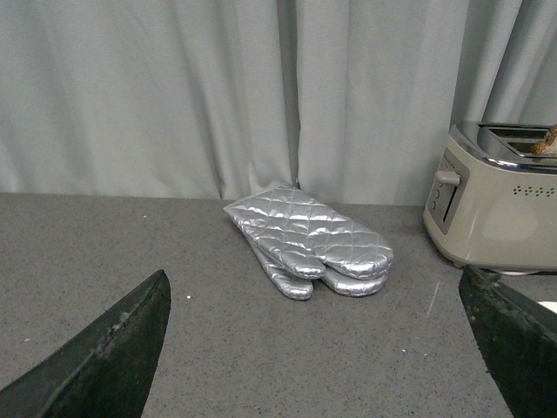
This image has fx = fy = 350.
What depth does the camera see the toaster at (x=496, y=196) at? Use a full sentence.
From the look of it, the toaster at (x=496, y=196) is 0.450 meters from the camera.
What depth does the camera see the point at (x=279, y=285) at? Use a full sentence.
From the look of it, the point at (x=279, y=285) is 0.482 meters from the camera.
What depth does the camera see the point at (x=383, y=78) at? Use a full sentence.
From the look of it, the point at (x=383, y=78) is 0.563 meters from the camera.
What depth does the camera see the point at (x=345, y=214) at? Use a full sentence.
From the look of it, the point at (x=345, y=214) is 0.660 meters from the camera.
What depth does the camera see the point at (x=270, y=198) at? Use a full sentence.
From the look of it, the point at (x=270, y=198) is 0.625 meters from the camera.
What depth does the camera see the point at (x=204, y=350) at? Use a full sentence.
From the look of it, the point at (x=204, y=350) is 0.400 meters from the camera.
Find the real distance, not the image one, between the toaster at (x=496, y=196) and the point at (x=204, y=350). Use a full sentence.
The segment joining the toaster at (x=496, y=196) and the point at (x=204, y=350) has a length of 0.415 meters.
How far off is the point at (x=115, y=258) from the point at (x=270, y=198)? Use a full sentence.
Measured in 3D, the distance from the point at (x=270, y=198) to the point at (x=115, y=258) is 0.272 meters.
